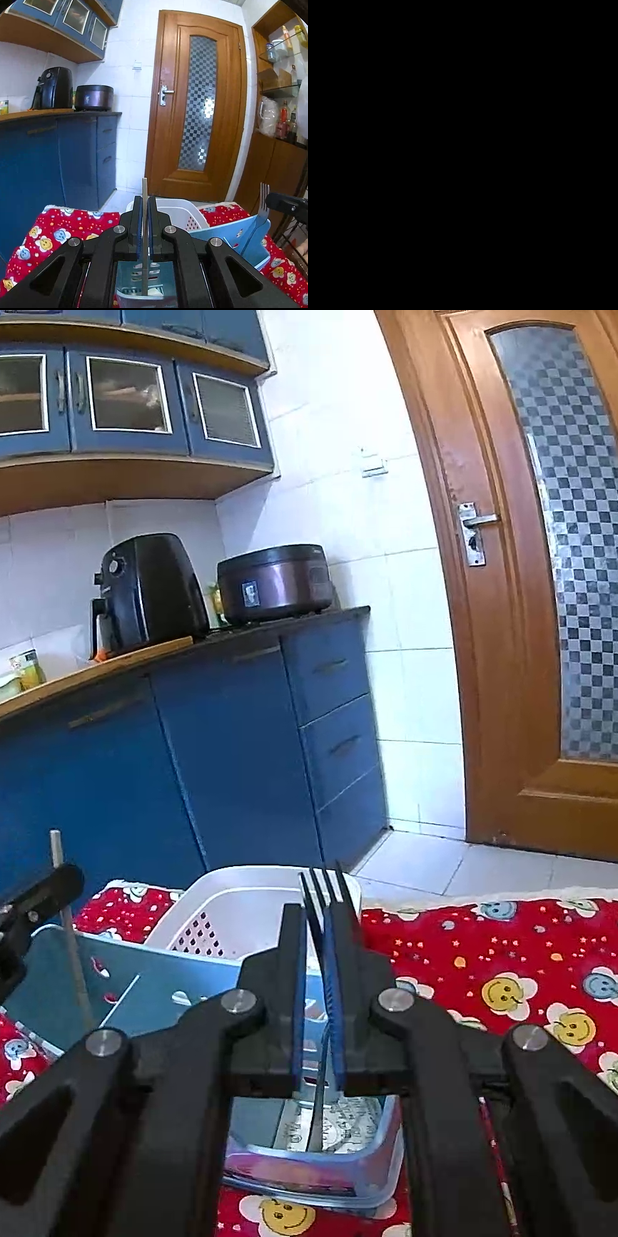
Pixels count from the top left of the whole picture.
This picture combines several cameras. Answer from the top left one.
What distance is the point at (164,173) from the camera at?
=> Estimated at 1.353 m.
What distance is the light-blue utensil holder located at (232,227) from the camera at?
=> Estimated at 0.139 m.
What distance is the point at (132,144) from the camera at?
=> Estimated at 1.342 m.
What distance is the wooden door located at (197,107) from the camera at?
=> Estimated at 1.185 m.
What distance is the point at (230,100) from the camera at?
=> Estimated at 1.130 m.
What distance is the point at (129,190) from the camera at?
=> Estimated at 1.476 m.
